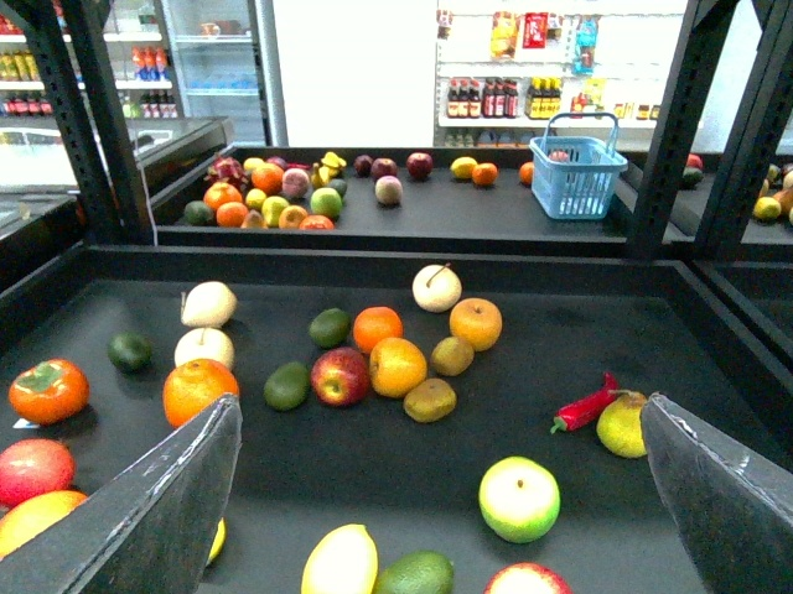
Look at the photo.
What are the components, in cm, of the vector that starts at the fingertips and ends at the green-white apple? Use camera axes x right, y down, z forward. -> [11.7, 17.5, 39.7]
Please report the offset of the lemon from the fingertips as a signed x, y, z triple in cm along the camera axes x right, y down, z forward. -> [-5.8, 21.0, 34.6]
